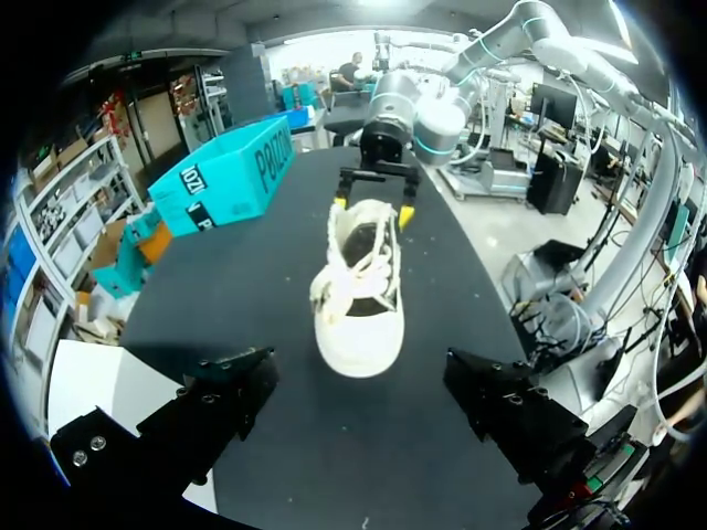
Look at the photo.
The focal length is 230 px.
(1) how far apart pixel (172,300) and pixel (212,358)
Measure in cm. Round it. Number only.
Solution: 17
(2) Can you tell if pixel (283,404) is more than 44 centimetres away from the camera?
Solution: no
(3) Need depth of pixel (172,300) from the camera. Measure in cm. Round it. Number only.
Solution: 32
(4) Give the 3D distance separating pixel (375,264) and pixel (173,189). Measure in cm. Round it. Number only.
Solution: 48
